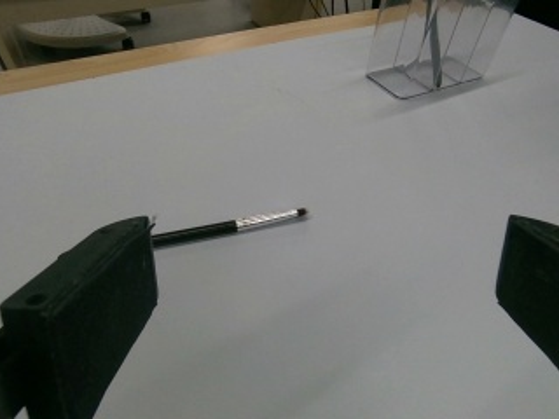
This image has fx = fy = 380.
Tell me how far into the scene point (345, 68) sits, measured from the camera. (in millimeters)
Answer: Approx. 409 mm.
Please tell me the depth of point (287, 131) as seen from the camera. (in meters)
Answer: Approx. 0.322 m.
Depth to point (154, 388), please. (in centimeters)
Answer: Approx. 17.5 cm.
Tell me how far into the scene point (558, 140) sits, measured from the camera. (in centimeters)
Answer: Approx. 33.2 cm.
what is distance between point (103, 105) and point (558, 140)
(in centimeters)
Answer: Approx. 40.6 cm.
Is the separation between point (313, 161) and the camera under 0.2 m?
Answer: No.
